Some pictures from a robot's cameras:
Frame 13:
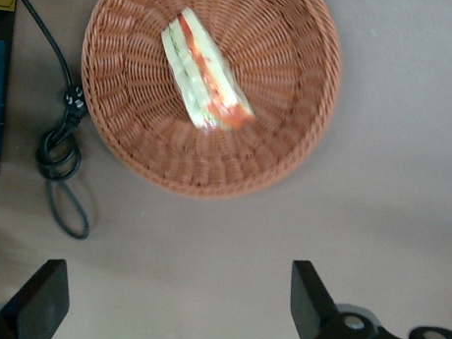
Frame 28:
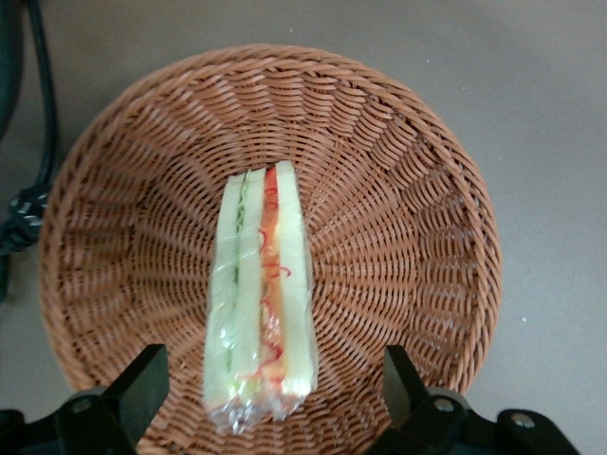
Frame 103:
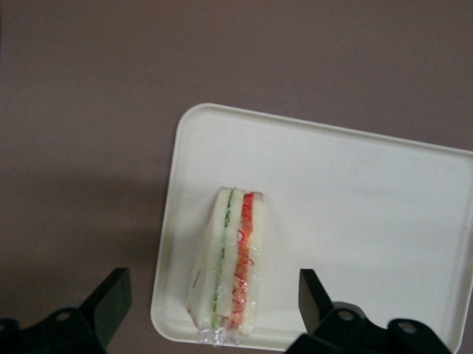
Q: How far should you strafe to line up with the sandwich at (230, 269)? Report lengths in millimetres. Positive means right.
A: +5
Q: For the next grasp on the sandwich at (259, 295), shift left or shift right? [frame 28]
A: left
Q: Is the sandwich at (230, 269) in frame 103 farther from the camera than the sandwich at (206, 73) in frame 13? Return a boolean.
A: false
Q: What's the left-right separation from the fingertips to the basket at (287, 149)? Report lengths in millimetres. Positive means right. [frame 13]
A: +106
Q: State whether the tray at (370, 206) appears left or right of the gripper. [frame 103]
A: right
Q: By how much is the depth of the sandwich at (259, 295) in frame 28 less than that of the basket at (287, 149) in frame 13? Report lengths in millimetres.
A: 275
